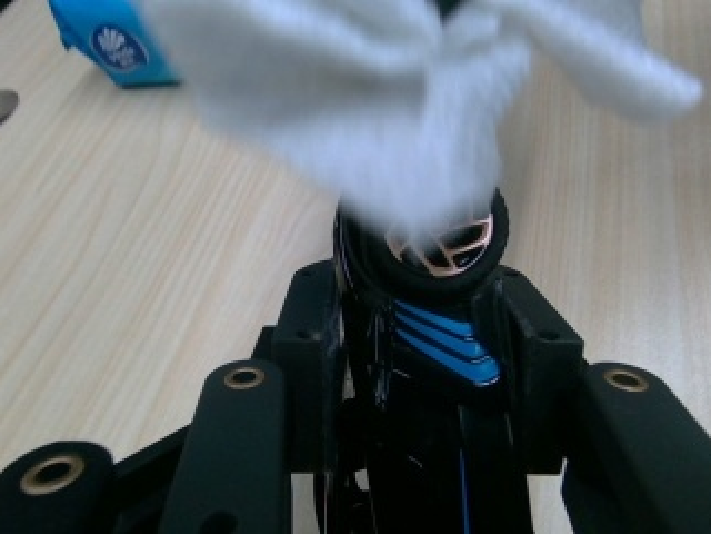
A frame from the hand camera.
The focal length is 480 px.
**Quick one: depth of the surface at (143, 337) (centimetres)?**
Looks like 20.7 centimetres.

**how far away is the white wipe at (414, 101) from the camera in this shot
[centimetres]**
Around 8.0 centimetres.

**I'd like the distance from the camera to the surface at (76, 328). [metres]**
Around 0.217 metres.

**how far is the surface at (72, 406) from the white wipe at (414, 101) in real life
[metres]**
roughly 0.191 metres

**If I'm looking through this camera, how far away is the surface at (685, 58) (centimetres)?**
Roughly 22.2 centimetres from the viewpoint.

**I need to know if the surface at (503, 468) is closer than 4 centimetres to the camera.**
no

